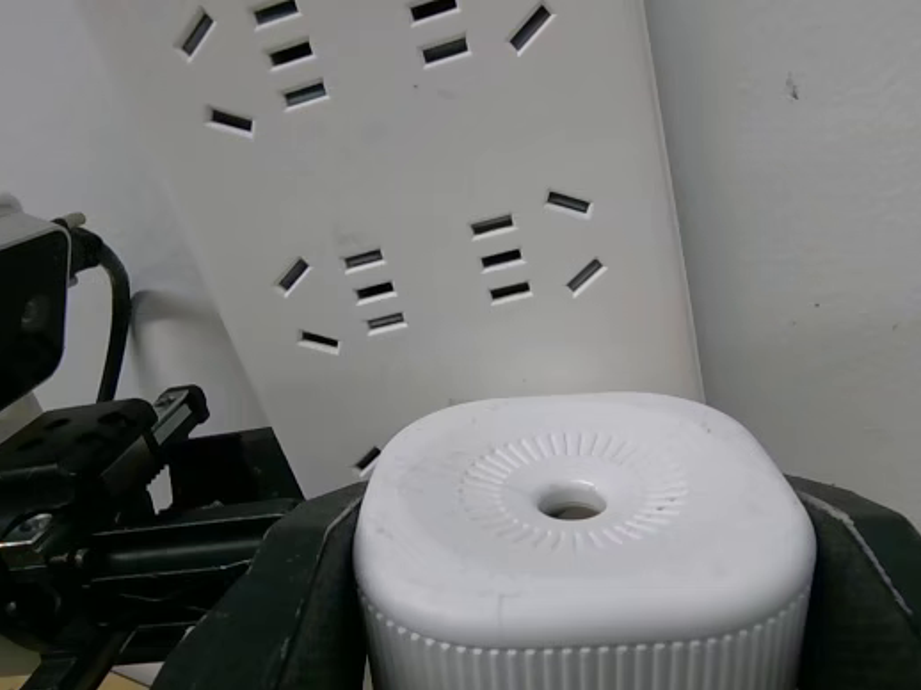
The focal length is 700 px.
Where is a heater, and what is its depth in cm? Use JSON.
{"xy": [584, 568], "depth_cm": 7.2}
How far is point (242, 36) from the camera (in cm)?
9.4
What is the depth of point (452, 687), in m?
0.07
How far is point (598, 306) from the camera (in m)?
0.11
